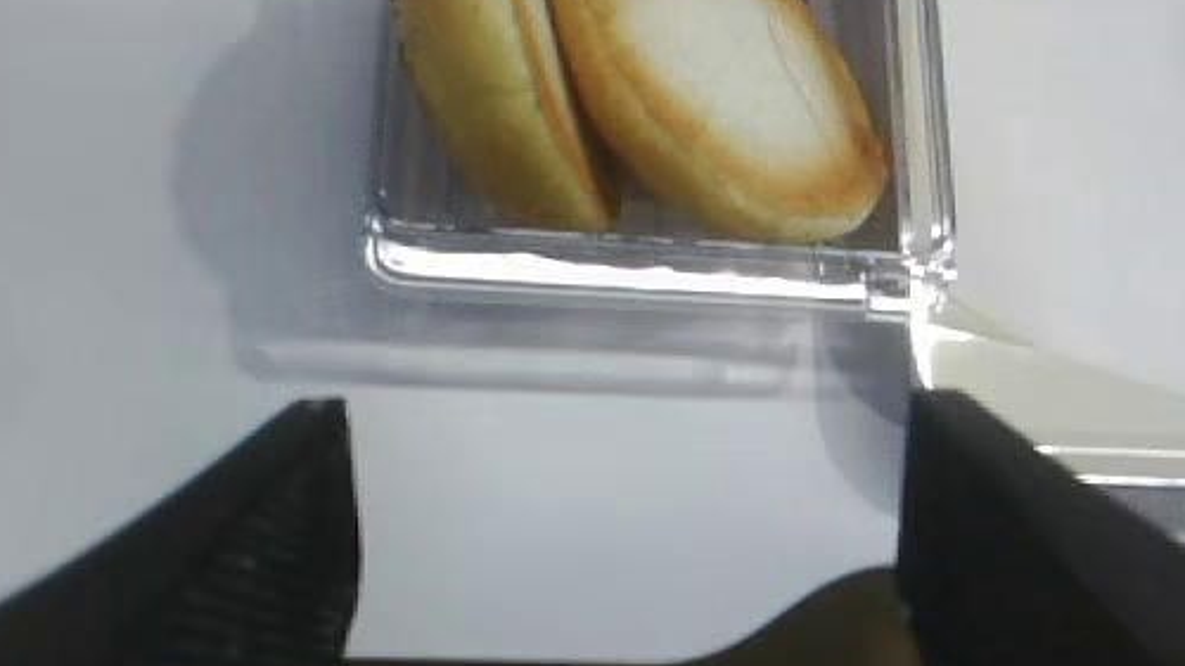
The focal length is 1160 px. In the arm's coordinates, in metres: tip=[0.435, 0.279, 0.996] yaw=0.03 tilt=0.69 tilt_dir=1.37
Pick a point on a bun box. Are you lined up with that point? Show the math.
Bun box: pixel (662, 228)
Spot straight below the gripper: (486, 570)
Gap right in the image ≈ 0.033 m
Gap up in the image ≈ 0.072 m
Image right, in the arm's axes = (cos(yaw), sin(yaw)) = (cos(0.03), sin(0.03)) = (1.000, 0.030)
Image up, in the arm's axes = (-sin(yaw), cos(yaw)) = (-0.030, 1.000)
Move = gap right × image right + gap up × image up = 0.033 × (1.000, 0.030) + 0.072 × (-0.030, 1.000) = (0.031, 0.073) m
Target = tip + move = (0.435, 0.279) + (0.031, 0.073) = (0.466, 0.352) m
Distance to move = √(0.031² + 0.073²) = 0.079 m
Lined up (within 0.02 m)? 0.079 ≥ 0.02, so no
